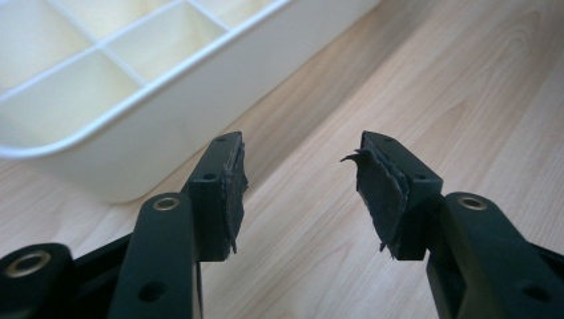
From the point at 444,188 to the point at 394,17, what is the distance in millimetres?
160

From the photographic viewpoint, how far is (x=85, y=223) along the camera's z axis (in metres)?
0.158

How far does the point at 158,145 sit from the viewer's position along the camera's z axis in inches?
5.43

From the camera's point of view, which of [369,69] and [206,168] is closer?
[206,168]

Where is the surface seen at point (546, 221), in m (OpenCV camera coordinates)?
(0.166, 0.039, 0.180)

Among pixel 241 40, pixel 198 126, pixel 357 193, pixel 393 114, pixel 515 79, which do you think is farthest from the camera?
pixel 515 79

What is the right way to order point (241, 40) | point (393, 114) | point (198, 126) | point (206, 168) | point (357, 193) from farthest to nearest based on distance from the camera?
point (393, 114)
point (357, 193)
point (198, 126)
point (241, 40)
point (206, 168)

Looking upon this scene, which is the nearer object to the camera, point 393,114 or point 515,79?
point 393,114

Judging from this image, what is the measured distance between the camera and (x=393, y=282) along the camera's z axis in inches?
6.18

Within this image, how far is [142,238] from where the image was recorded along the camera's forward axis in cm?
6.2

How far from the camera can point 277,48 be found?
0.536 feet

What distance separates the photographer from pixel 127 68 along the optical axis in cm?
14.5

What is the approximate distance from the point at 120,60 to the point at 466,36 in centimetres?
27.1

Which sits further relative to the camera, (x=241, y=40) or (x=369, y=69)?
(x=369, y=69)

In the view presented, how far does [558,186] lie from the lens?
0.192m

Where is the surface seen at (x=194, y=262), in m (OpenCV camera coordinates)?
(-0.018, 0.022, 0.061)

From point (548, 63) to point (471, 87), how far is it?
3.30 inches

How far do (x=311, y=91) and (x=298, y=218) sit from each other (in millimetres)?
95

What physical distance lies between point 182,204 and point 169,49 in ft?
0.477

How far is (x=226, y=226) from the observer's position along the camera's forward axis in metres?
0.081

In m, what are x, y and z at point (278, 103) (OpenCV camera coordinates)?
(-0.003, -0.040, 0.203)

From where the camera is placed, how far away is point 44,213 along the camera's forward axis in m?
0.159

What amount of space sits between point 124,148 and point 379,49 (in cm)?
20.4
